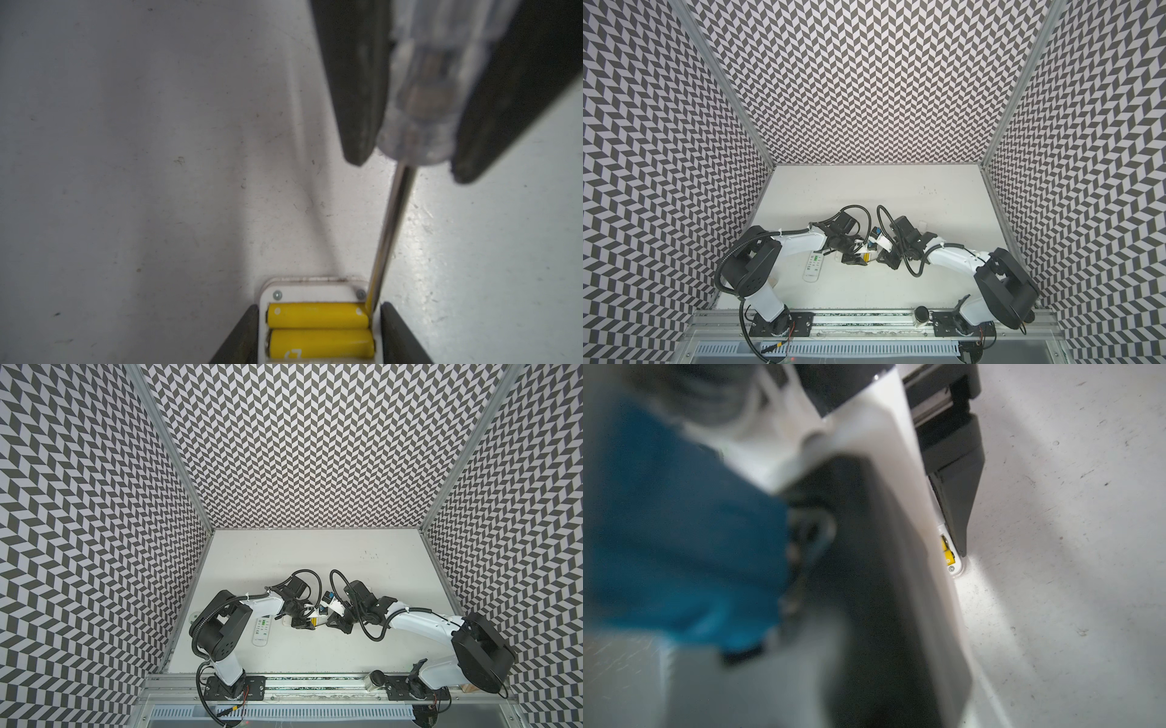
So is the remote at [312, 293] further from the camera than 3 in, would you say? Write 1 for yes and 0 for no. 1
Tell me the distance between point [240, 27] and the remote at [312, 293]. 5.6 in
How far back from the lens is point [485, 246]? 3.9 in
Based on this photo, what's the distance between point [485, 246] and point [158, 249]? 6.4 in
